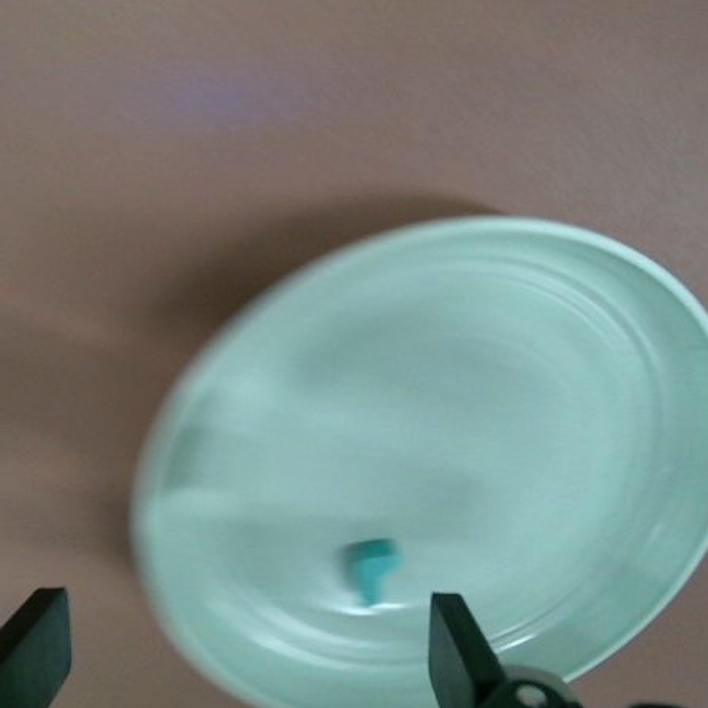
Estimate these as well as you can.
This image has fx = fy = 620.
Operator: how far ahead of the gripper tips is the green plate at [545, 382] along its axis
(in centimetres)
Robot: 4.5 cm
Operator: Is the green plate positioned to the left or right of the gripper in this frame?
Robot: right
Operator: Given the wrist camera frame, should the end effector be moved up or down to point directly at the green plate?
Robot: up
